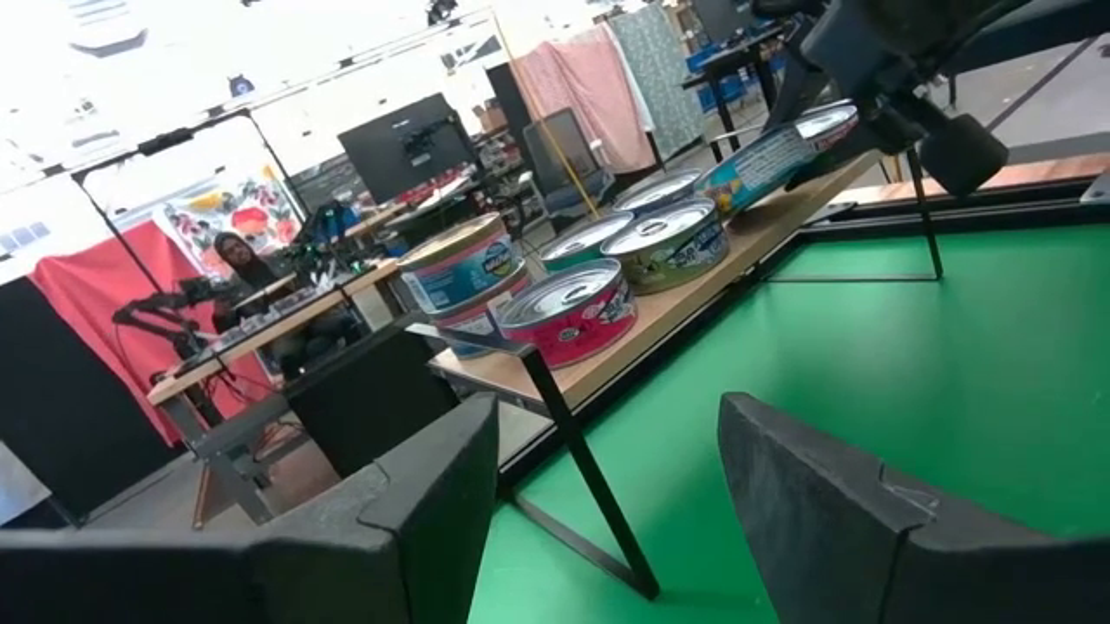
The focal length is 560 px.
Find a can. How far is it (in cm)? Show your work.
Position in the image: (573, 312)
Endpoints: (511, 339), (631, 291)
Size in pixels = √((631 − 511)² + (339 − 291)²) = 129 px
Physical size ≈ 7.7 cm
Depth = focal length × physical size ÷ size in pixels = 560 × 7.7 ÷ 129 = 33.4 cm
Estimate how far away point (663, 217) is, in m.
0.414
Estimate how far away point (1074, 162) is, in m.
0.574
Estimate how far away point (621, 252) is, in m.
0.377
